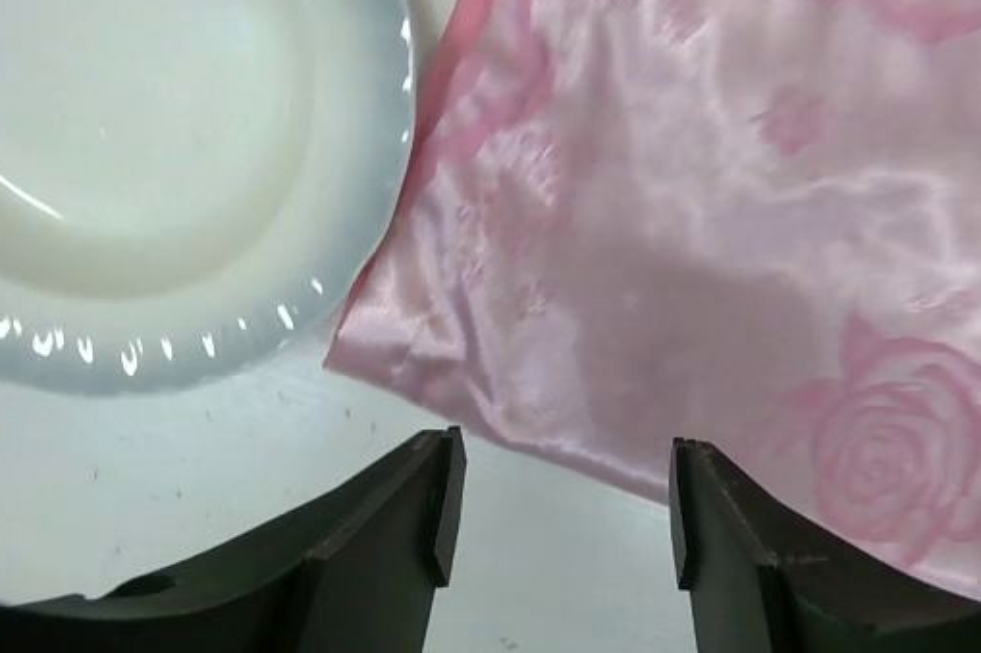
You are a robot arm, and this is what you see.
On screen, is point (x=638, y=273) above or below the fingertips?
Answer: above
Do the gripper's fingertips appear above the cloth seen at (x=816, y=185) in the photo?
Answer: no
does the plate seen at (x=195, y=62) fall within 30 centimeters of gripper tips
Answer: yes
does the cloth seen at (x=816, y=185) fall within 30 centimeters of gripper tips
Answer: yes
